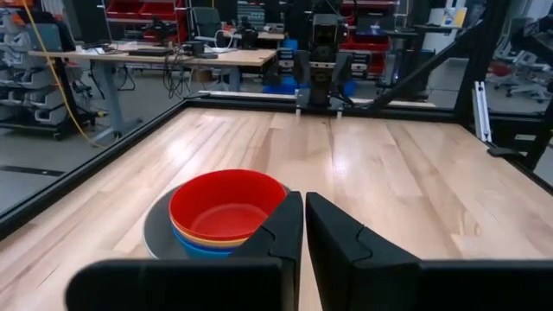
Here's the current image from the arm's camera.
Operator: How far off is the spot at pixel (114, 125) from the spot at pixel (242, 251), in cm?
Robot: 313 cm
Operator: How far off is the spot at pixel (125, 238) from the spot at pixel (89, 24), in cm?
Robot: 447 cm
Operator: How far off is the spot at pixel (156, 104) from the spot at pixel (399, 209), in cm?
Robot: 335 cm
Operator: Looking at this photo, what's the depth of the spot at pixel (399, 209), in cm?
Robot: 40 cm
Operator: Let me know the depth of the spot at pixel (198, 53). I need it in cm.
Robot: 234 cm
Operator: Along the camera's optical axis, how much farther is the spot at pixel (89, 24) than the spot at pixel (125, 238), in cm?
Robot: 333 cm
Operator: Please tell me the depth of the spot at pixel (156, 104) as seen from the camera. I need it in cm.
Robot: 326 cm
